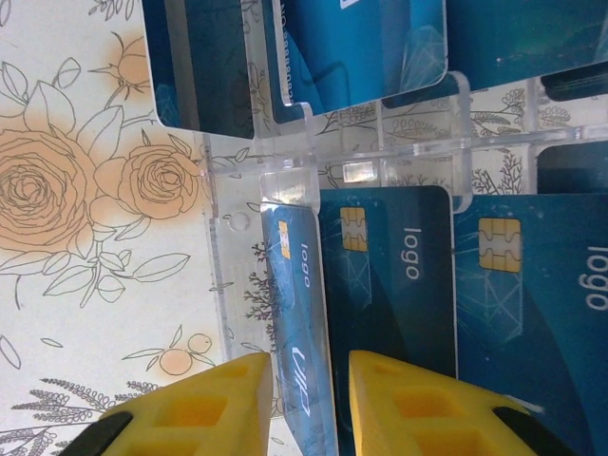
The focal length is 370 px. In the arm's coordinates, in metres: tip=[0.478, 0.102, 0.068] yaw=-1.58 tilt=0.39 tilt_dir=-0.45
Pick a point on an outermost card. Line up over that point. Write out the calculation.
Outermost card: at (299, 361)
Where the gripper would land: (307, 358)
Offset right in the picture ≈ -0.001 m
Offset up in the picture ≈ -0.006 m
Picture right, in the arm's axes = (cos(yaw), sin(yaw)) = (cos(-1.58), sin(-1.58)) = (-0.009, -1.000)
Picture up, in the arm's axes = (-sin(yaw), cos(yaw)) = (1.000, -0.009)
Move = offset right × picture right + offset up × picture up = -0.001 × (-0.009, -1.000) + (-0.006) × (1.000, -0.009) = (-0.006, 0.001) m
New position = tip + move = (0.478, 0.102) + (-0.006, 0.001) = (0.472, 0.103) m
Length of the move = √((-0.006)² + 0.001²) = 0.006 m
Lined up already (within 0.02 m)? 0.006 < 0.02, so yes
